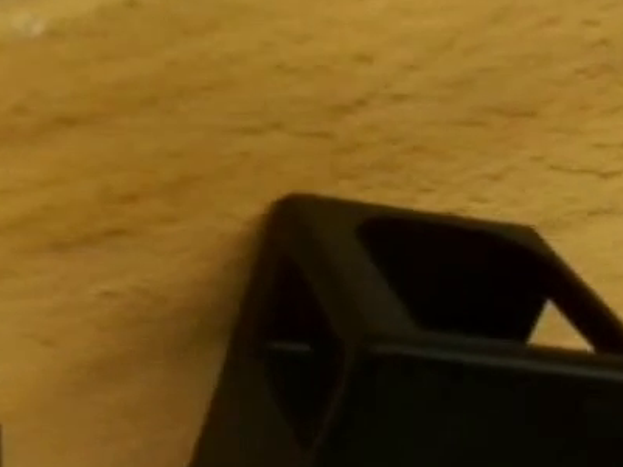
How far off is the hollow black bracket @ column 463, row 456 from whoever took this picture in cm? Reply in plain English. I'd say 15.3 cm.
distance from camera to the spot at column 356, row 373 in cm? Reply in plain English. 14.4 cm or so.
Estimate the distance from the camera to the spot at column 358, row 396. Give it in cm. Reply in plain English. 14.6 cm from the camera.
